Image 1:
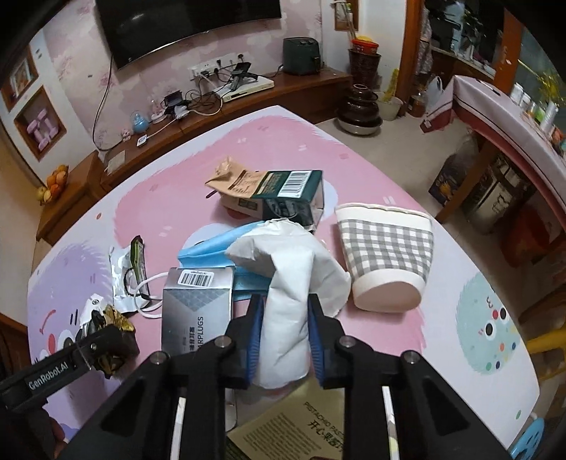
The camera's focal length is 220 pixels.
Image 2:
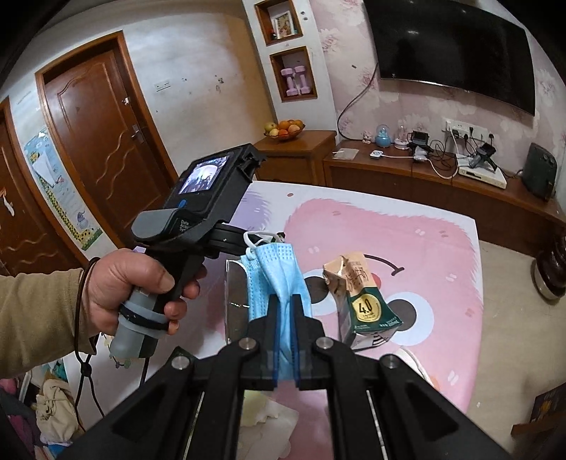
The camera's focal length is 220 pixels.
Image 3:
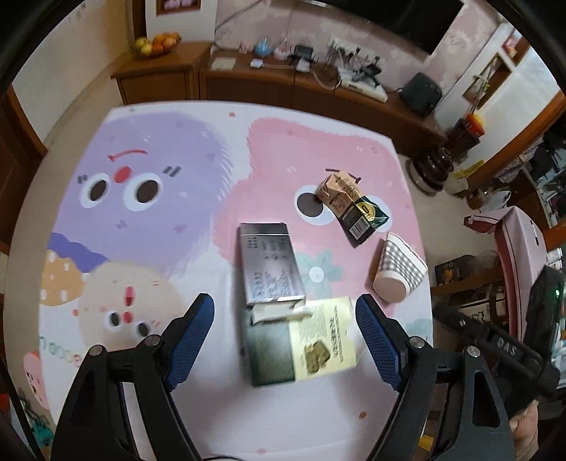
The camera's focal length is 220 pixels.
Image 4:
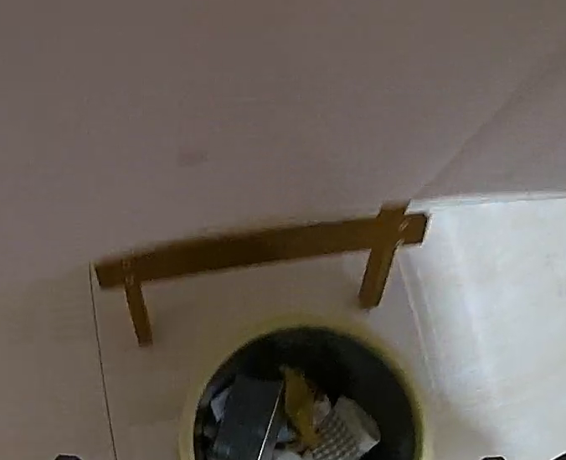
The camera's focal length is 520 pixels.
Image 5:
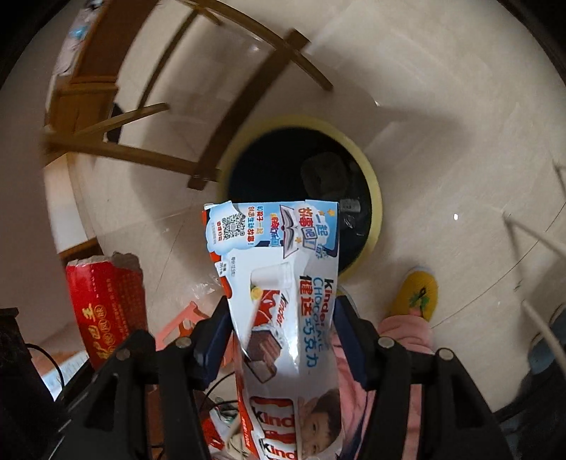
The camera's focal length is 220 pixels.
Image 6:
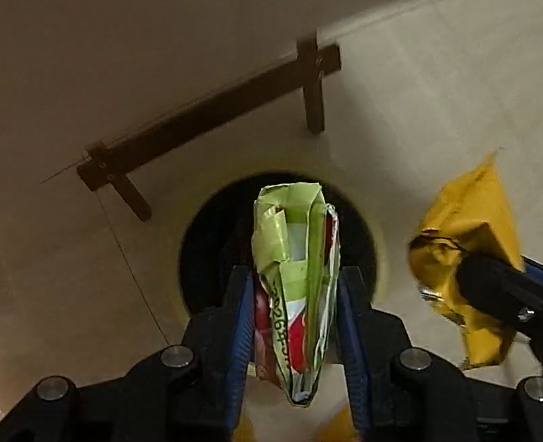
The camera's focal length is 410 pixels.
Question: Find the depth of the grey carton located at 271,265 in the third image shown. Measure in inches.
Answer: about 9.5 inches

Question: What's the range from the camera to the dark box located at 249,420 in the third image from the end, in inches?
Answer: about 20.5 inches

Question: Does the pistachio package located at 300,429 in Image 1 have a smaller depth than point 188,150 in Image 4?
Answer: yes

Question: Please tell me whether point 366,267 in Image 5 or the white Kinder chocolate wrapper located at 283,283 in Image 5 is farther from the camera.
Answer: point 366,267 in Image 5

